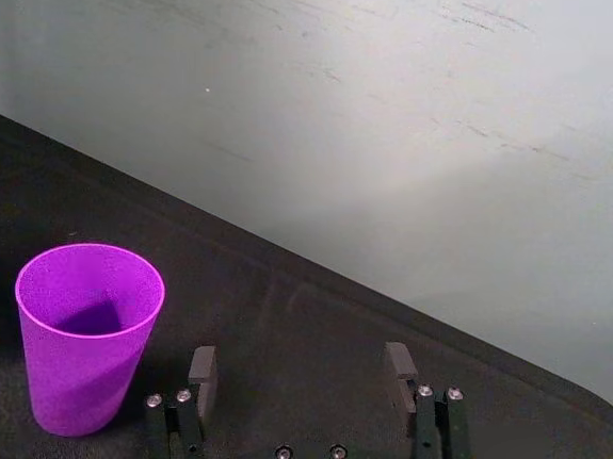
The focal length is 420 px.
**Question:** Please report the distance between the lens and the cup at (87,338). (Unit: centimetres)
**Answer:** I'd estimate 16.6 cm.

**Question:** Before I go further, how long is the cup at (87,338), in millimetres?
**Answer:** My estimate is 100 mm.

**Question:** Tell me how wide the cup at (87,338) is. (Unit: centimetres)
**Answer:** I'd estimate 5.6 cm.

